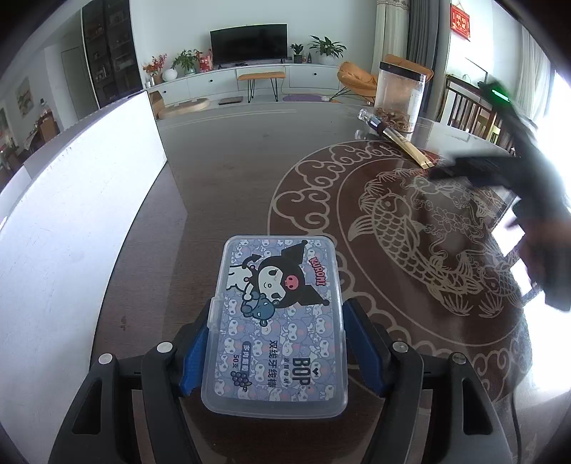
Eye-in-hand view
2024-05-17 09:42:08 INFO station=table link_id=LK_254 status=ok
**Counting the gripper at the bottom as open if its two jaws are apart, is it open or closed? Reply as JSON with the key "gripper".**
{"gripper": "open"}

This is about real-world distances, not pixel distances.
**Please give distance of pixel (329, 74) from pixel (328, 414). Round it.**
Around 2.83 meters.

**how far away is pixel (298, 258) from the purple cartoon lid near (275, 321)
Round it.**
Around 0.03 meters.

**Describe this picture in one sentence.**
A purple object with cartoon characters on it sits between two black gripper jaws above a dark table with a fish pattern, with a living room in the background.

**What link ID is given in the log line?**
The link ID is LK_254.

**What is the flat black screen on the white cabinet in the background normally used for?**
It is normally used for watching programmes and videos.

